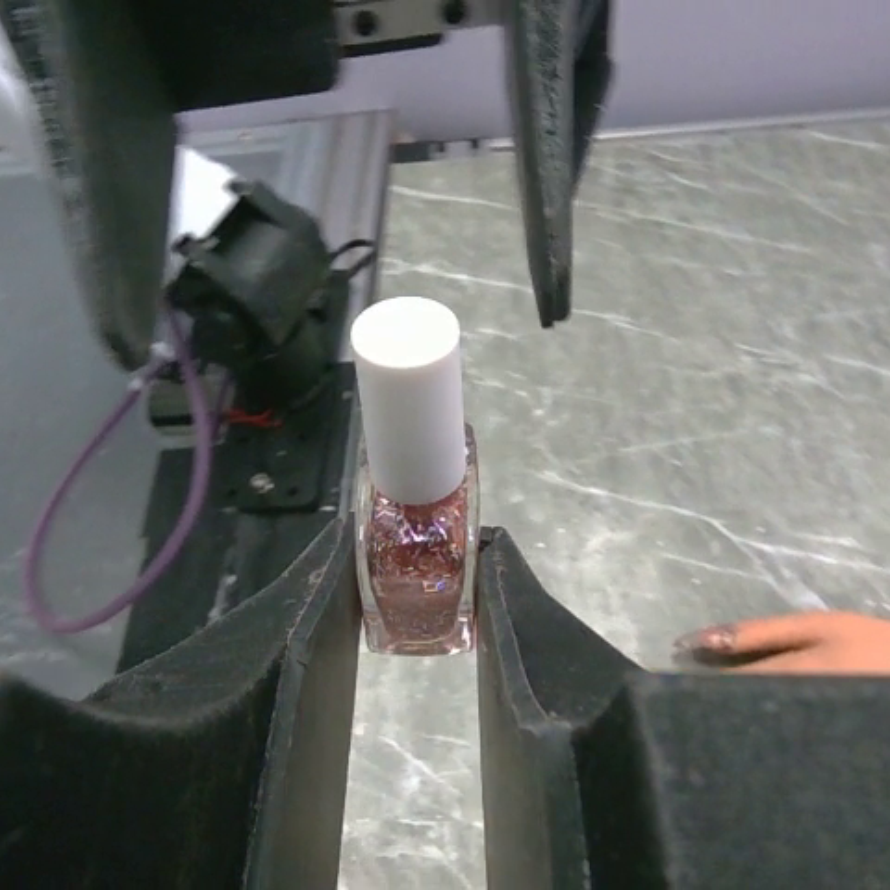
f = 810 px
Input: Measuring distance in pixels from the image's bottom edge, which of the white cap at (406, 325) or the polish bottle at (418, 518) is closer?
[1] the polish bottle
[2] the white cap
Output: [1]
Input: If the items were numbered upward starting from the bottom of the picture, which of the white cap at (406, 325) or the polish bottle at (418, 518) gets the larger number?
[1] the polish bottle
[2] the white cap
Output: [2]
